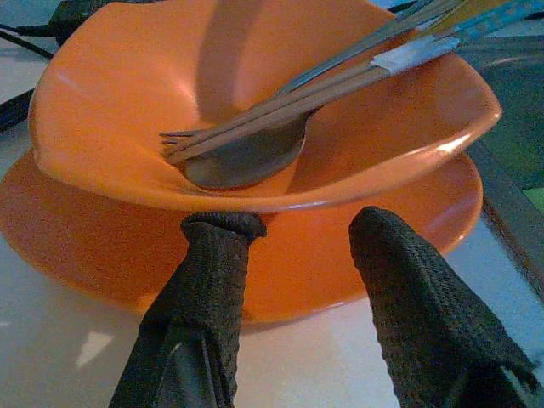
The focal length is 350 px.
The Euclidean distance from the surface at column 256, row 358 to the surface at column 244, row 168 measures 8.7cm.
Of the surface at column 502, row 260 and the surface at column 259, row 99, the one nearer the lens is the surface at column 502, row 260.
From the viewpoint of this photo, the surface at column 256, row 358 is 12.6cm away.
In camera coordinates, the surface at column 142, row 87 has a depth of 18.2cm.
